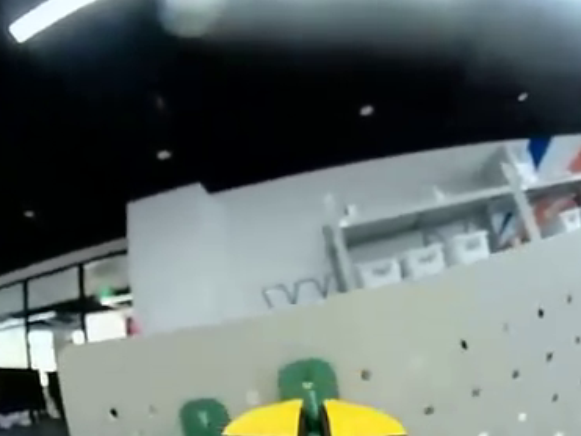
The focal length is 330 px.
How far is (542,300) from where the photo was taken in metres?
0.139

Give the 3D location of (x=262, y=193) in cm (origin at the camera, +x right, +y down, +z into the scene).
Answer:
(-24.7, -21.4, 291.5)

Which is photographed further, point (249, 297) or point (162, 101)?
point (249, 297)

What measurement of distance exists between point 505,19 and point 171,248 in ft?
10.360

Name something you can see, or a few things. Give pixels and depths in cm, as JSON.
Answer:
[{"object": "green plastic hook", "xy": [306, 381], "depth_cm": 12.4}]

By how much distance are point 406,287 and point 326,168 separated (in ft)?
9.450

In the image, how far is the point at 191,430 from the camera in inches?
5.03

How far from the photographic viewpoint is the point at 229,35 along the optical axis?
1686mm

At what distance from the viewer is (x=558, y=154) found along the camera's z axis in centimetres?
294.8

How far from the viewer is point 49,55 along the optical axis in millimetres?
1395

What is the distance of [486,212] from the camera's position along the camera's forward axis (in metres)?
2.683

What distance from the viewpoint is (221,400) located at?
13.3 cm

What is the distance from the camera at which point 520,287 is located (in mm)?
143

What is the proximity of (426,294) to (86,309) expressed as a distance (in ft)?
12.780

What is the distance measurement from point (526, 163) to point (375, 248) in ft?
5.289

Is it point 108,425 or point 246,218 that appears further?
point 246,218

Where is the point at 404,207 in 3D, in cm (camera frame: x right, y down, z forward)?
(78.2, -7.8, 219.6)

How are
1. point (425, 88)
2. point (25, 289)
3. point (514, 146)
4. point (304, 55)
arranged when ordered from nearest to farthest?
point (304, 55)
point (425, 88)
point (514, 146)
point (25, 289)
